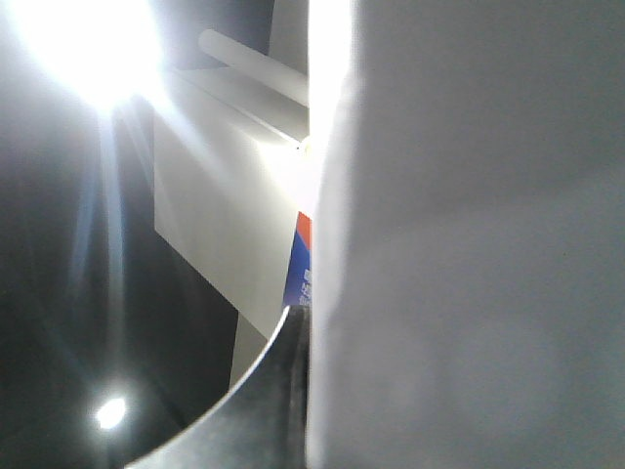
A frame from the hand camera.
- distance from camera to pixel 346,252 (mm): 81
- depth of pixel 547,301 (mm): 71
- pixel 382,385 z-depth (mm): 77
- depth reading for pixel 229,449 (mm): 69
- d(pixel 419,254, pixel 346,252) (mm): 12
- camera depth of pixel 529,198 (mm): 70
- range pixel 382,385 to pixel 602,121 (mm): 50
